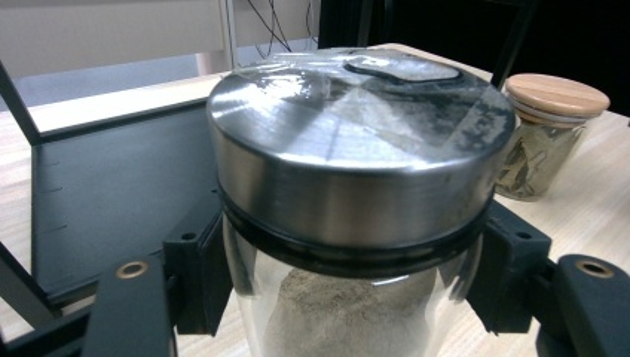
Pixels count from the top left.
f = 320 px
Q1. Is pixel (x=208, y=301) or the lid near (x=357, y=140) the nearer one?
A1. The lid near (x=357, y=140).

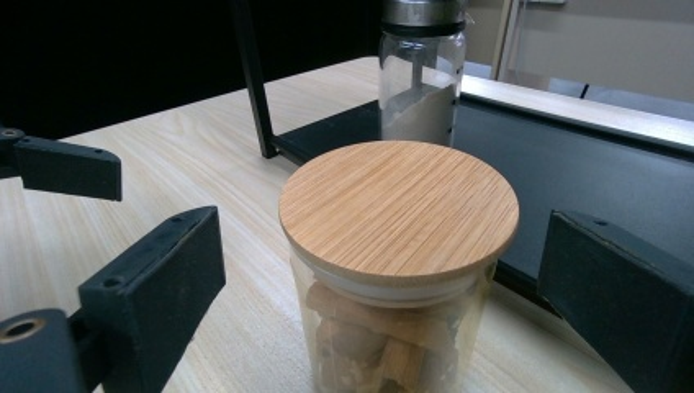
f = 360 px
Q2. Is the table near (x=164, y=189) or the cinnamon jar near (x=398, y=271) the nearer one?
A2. The cinnamon jar.

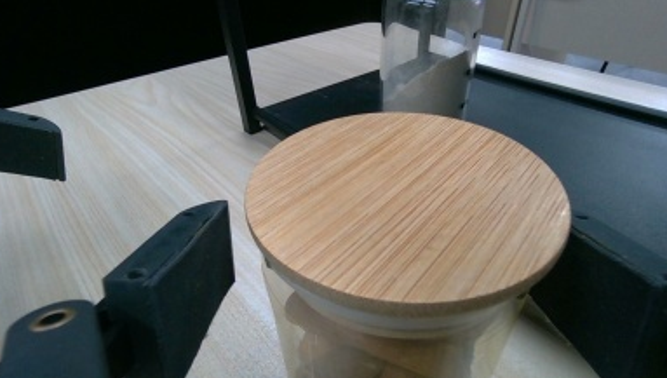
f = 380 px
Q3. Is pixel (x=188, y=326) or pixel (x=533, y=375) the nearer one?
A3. Pixel (x=188, y=326).

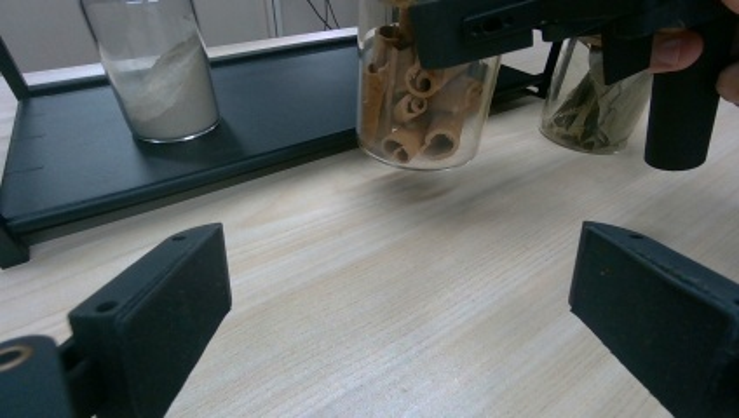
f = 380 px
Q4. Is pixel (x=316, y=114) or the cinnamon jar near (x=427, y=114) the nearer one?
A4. The cinnamon jar near (x=427, y=114).

